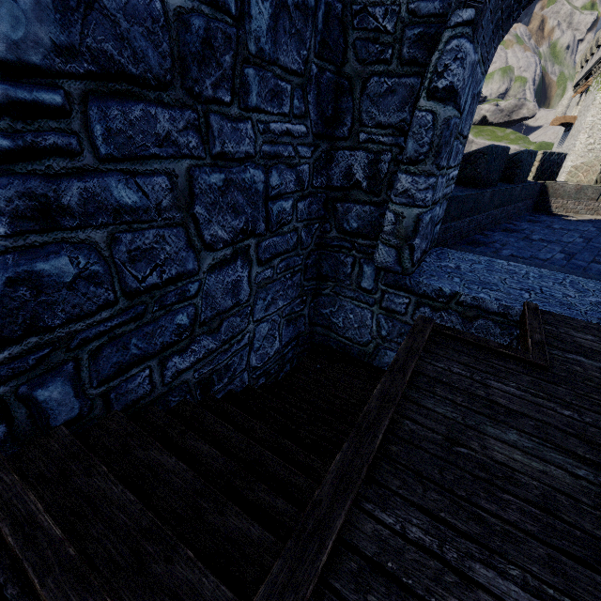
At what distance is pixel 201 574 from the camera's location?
1488 millimetres

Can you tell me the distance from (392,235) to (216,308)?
8.37 ft

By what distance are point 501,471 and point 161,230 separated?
3.02m

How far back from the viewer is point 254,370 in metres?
4.65

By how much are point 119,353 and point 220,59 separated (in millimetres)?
2652

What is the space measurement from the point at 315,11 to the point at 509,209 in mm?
8118

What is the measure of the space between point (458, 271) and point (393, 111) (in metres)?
2.60

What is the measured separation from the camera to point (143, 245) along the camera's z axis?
2.47 m

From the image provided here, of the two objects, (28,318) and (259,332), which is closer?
(28,318)

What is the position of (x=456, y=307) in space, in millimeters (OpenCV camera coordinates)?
(2244, 101, 4312)

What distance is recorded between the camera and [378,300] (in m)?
4.93

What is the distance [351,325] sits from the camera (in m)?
5.40

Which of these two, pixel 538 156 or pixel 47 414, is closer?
pixel 47 414

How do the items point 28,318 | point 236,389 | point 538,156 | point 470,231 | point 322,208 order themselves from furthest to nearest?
point 538,156, point 470,231, point 322,208, point 236,389, point 28,318

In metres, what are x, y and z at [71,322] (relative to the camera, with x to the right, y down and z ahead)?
(-1.67, 0.16, 2.19)

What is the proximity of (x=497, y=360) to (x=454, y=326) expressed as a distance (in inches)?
65.7

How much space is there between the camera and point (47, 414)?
224cm

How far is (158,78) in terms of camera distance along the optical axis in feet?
7.15

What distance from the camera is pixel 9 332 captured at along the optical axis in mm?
1898

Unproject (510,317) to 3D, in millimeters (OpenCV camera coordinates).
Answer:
(2790, 231, 3994)

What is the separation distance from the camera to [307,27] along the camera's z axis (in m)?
3.32

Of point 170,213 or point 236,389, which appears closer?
point 170,213

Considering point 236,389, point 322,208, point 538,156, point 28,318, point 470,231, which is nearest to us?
point 28,318
